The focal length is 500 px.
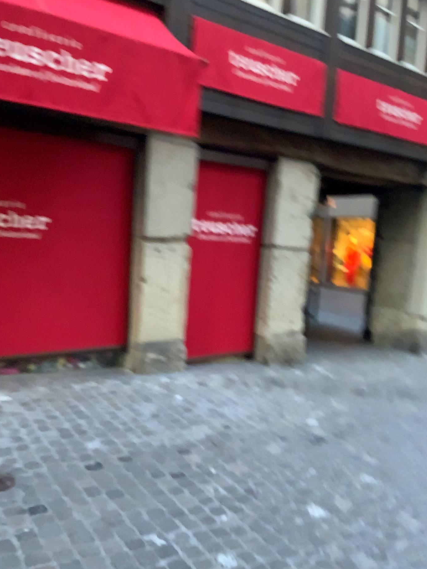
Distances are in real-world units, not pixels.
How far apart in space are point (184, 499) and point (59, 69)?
2623 mm

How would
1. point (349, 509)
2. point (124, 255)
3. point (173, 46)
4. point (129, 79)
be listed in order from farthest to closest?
point (124, 255) → point (173, 46) → point (129, 79) → point (349, 509)

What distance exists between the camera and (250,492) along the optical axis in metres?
2.69

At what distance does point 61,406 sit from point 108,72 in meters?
2.33

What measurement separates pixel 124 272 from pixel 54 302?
69 centimetres

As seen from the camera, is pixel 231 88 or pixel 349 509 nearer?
pixel 349 509

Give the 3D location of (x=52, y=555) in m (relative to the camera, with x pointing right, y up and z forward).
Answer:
(-0.65, -1.09, 2.00)

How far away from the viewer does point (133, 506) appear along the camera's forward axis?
2419 millimetres

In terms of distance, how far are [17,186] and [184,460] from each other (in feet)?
8.20

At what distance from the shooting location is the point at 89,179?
14.3 ft

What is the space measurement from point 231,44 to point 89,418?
361 centimetres

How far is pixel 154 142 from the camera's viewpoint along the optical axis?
14.7ft

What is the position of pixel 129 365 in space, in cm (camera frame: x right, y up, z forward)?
(-78, -74, 460)

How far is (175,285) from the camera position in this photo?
4.87 meters

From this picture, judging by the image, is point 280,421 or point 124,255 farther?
point 124,255

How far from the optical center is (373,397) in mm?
4811

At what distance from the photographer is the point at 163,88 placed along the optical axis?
3.62m

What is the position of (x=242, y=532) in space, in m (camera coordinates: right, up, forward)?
(0.14, -1.15, 2.33)

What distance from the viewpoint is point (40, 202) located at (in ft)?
13.5

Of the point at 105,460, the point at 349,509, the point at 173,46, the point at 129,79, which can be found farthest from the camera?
the point at 173,46

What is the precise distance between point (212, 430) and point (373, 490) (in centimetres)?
112

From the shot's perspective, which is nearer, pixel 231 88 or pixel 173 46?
pixel 173 46

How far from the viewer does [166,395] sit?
13.5 ft
